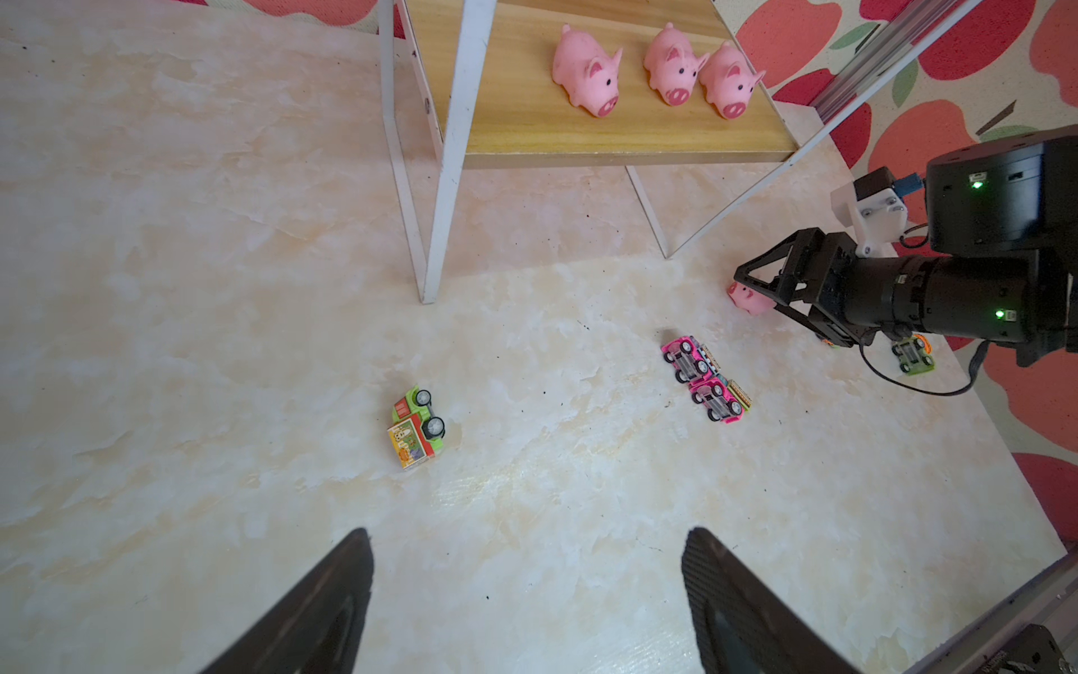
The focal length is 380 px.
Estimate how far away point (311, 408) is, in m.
0.28
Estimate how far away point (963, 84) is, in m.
0.56
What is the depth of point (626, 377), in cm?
36.9
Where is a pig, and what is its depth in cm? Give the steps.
Location: (585, 71)
Edge pixels: (554, 57), (617, 87)
Span in pixels = √((617 - 554)² + (87 - 57)²) = 70 px
Real span ≈ 4.2 cm
Distance = focal length · real span / span in pixels = 380 · 4.2 / 70 = 22.8 cm
